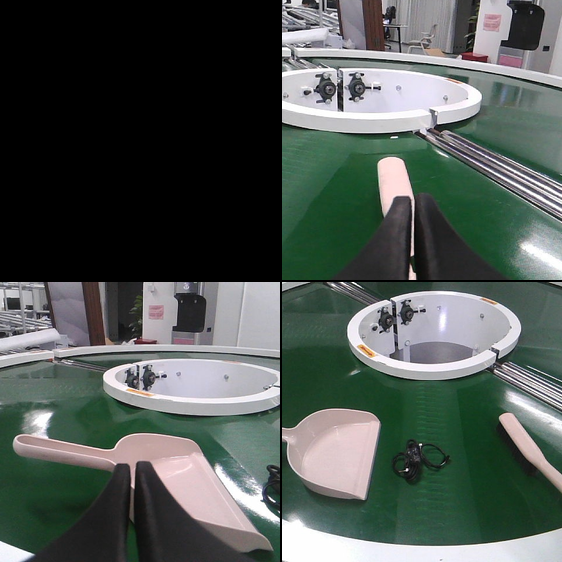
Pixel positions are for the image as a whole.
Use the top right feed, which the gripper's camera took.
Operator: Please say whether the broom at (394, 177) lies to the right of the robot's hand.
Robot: no
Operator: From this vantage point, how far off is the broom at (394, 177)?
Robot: 40.2 cm.
